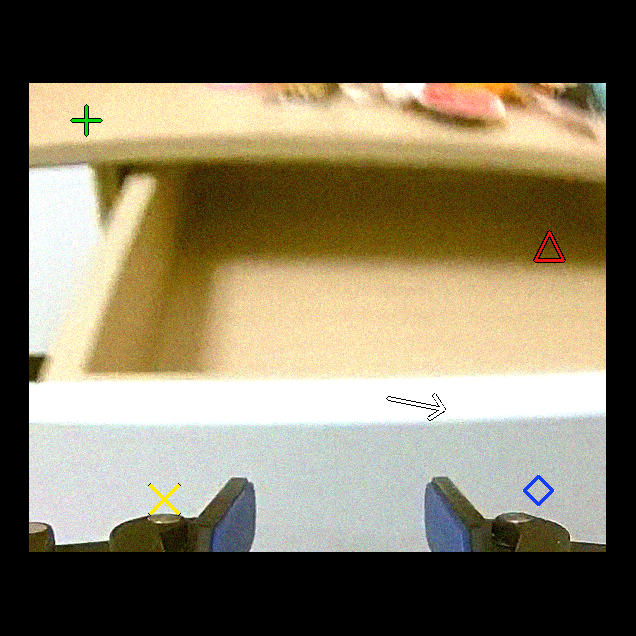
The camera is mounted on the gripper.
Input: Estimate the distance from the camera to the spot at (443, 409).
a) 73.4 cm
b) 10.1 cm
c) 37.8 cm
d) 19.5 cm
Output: d) 19.5 cm
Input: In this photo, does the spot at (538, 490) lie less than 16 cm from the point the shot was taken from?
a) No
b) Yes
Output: a) No
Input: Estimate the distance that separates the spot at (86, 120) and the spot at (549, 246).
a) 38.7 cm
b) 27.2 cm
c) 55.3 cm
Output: a) 38.7 cm
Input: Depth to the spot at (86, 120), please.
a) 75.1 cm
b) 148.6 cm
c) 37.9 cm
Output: c) 37.9 cm
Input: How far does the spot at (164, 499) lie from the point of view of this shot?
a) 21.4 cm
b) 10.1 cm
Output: a) 21.4 cm
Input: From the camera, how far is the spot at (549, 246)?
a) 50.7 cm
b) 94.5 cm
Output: a) 50.7 cm
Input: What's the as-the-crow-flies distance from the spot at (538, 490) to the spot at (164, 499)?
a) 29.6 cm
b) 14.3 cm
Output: b) 14.3 cm
